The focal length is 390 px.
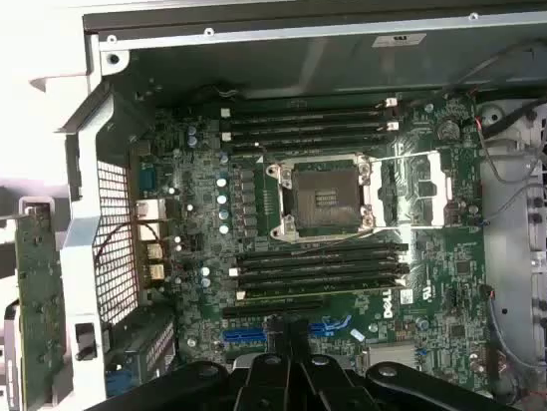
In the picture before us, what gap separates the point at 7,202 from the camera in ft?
1.174

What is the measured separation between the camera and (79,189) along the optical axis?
216mm

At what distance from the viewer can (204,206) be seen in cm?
34.9

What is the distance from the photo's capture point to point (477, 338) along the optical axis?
360 millimetres

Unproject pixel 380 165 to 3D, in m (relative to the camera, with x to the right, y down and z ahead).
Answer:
(0.092, -0.035, 0.343)

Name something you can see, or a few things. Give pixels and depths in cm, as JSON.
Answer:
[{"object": "bare CPU socket", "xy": [322, 197], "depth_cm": 35.1}, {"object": "gpu", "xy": [39, 302], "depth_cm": 30.3}]

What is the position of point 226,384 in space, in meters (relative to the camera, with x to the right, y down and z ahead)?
(-0.012, 0.045, 0.098)

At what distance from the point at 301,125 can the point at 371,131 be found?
0.062 meters

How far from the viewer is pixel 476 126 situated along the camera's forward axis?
35.2 cm

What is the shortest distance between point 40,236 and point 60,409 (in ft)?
0.573

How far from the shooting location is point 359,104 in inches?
13.85

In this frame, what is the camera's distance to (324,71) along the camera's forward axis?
0.298m

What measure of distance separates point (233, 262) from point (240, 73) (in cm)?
15.6

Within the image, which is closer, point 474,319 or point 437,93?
point 437,93

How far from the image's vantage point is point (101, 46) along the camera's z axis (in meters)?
0.200

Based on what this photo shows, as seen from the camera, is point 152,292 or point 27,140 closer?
point 152,292

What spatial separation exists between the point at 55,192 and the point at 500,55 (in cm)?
37.8

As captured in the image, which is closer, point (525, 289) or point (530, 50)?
point (530, 50)
